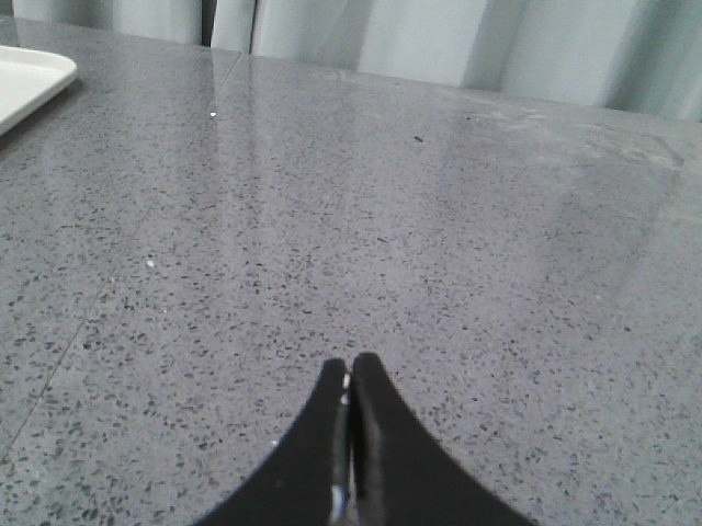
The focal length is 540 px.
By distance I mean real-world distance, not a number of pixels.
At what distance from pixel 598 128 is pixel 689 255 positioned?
0.836ft

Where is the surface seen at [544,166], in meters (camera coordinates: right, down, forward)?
(0.157, -0.067, 0.432)

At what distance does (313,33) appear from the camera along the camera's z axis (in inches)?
23.13

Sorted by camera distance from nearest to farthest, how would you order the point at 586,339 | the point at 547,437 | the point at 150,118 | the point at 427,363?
1. the point at 547,437
2. the point at 427,363
3. the point at 586,339
4. the point at 150,118

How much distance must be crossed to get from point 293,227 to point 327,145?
126 mm

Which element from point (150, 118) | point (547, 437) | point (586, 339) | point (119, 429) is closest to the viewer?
point (119, 429)

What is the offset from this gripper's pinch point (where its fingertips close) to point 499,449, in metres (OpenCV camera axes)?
(0.048, 0.036, 0.068)

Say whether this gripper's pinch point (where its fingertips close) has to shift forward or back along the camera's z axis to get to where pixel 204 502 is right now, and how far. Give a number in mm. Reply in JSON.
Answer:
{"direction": "forward", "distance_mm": 36}

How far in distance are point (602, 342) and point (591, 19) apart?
479 mm

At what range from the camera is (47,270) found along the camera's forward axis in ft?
0.740

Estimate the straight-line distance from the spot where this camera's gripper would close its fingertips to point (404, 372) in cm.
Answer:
9.5

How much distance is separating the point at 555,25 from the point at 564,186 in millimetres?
295

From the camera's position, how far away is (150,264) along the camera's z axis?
0.787ft

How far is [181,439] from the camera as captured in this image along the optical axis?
0.550ft

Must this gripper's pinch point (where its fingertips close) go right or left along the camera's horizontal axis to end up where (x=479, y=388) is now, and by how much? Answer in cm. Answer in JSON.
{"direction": "right", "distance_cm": 4.8}

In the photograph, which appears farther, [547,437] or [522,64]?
[522,64]

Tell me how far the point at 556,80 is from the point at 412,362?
0.527 meters

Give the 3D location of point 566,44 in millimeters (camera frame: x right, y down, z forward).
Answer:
(245, -231, 610)

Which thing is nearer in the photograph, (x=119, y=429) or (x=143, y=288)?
(x=119, y=429)

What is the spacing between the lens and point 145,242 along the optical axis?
0.254m

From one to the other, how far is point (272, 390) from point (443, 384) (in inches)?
2.56

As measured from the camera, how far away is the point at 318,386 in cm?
9.8

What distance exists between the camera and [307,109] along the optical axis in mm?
459

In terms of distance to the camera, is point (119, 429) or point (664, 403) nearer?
point (119, 429)

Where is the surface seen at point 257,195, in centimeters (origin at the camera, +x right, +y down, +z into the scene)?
(-5.2, -3.2, 31.1)

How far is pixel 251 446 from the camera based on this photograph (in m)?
0.170

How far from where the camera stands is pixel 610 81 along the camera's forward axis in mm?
622
